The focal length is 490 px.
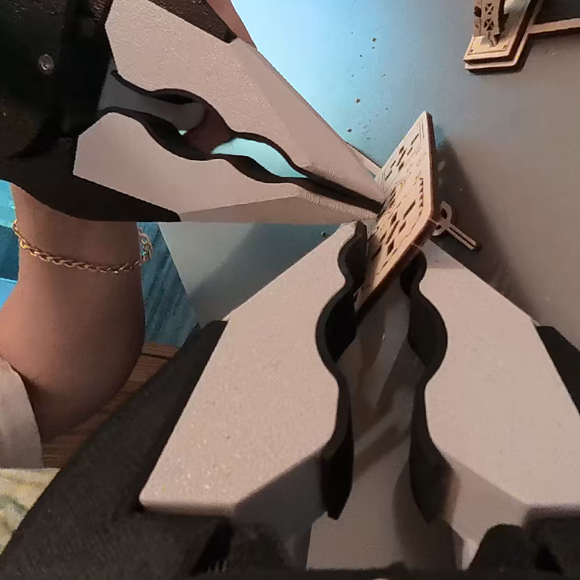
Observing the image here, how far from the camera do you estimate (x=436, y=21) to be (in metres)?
0.192

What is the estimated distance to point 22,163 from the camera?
0.186 metres

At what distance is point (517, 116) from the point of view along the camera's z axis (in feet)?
0.455

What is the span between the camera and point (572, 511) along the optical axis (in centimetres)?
5.8

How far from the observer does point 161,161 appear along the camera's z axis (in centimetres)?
16.4

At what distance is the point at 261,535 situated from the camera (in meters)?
0.062

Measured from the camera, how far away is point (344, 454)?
0.250 feet

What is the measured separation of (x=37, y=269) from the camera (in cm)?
31.8

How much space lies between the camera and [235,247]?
33.0 cm
